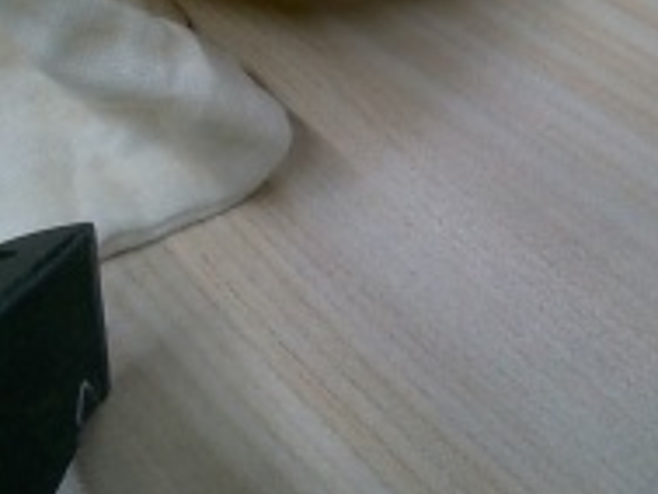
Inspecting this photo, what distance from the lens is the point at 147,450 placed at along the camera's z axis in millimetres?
99

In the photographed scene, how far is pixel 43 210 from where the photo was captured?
10.9 centimetres

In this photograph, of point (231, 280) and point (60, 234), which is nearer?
point (60, 234)

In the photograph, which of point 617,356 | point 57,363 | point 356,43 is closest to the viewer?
point 57,363

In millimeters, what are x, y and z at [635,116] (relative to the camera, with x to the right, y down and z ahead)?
(47, -20, 111)

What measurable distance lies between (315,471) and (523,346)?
0.031m

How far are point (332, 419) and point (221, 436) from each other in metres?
0.014

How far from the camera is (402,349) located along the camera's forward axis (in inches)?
3.96

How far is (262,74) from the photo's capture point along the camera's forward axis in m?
0.120

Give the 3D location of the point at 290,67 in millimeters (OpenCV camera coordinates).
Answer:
(-6, -29, 120)

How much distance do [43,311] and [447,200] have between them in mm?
58

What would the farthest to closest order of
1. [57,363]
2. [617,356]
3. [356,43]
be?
[356,43]
[617,356]
[57,363]

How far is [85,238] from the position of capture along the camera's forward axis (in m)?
0.079

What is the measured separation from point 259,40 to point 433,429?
0.220 feet

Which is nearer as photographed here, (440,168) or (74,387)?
(74,387)

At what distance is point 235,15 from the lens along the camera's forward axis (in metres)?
0.125

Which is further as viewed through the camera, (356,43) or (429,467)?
(356,43)

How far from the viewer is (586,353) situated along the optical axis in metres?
0.098

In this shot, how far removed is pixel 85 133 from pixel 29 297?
52mm

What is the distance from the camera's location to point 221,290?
106mm

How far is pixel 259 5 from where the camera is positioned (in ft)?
0.412

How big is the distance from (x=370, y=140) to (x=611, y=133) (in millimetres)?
36

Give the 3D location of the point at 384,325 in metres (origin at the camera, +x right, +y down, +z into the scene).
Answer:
(0.008, 0.010, 0.102)
